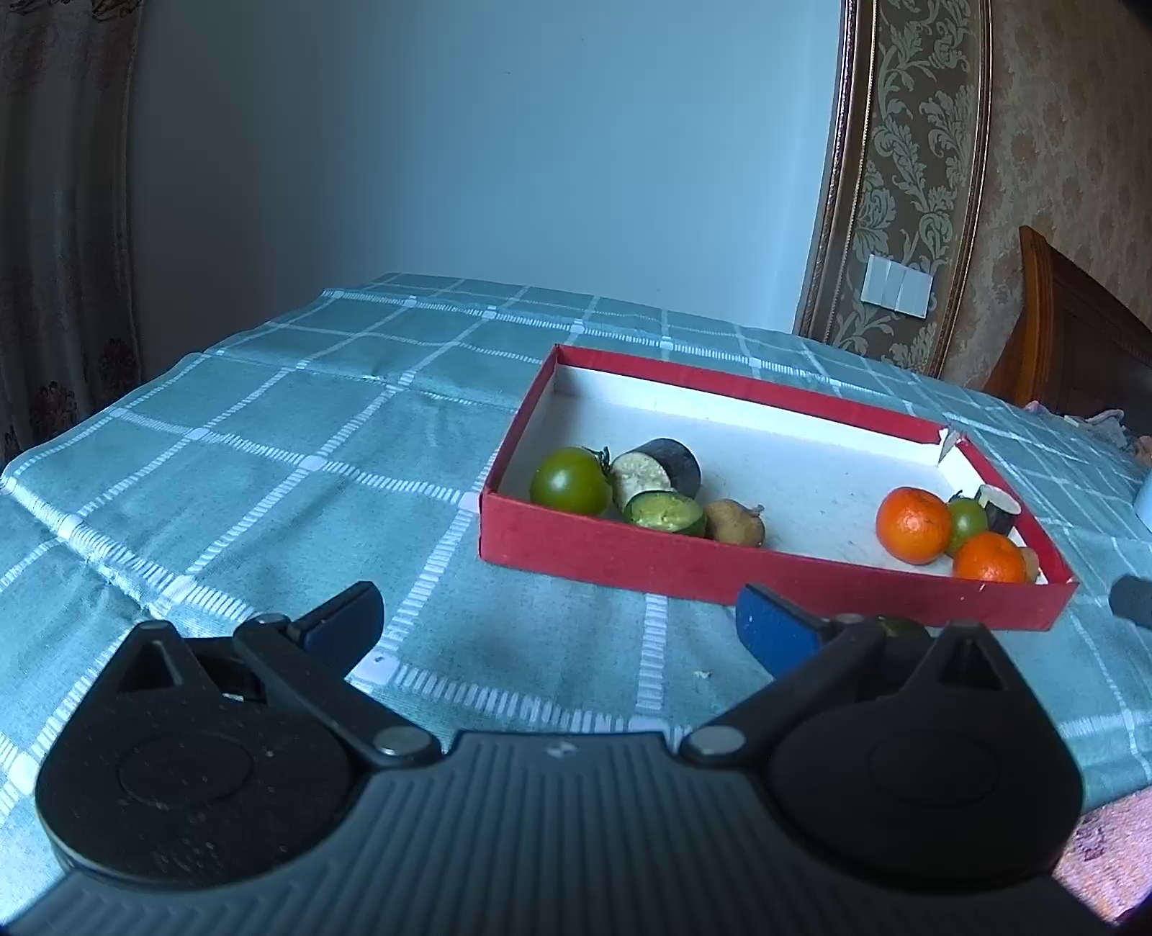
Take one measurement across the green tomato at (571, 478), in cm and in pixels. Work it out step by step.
Actual size ≈ 3.2 cm
Edge pixels: (536, 471), (611, 488)
Apparent size = √((611 − 536)² + (488 − 471)²) = 77 px
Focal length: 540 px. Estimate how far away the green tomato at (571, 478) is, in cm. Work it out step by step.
Distance = focal length × actual size / apparent size = 540 × 3.2 / 77 = 22.4 cm
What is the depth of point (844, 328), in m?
0.84
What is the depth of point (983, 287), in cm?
87.0
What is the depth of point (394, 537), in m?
0.22
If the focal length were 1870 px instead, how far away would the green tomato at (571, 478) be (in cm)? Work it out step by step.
Distance = focal length × actual size / apparent size = 1870 × 3.2 / 77 = 77.7 cm
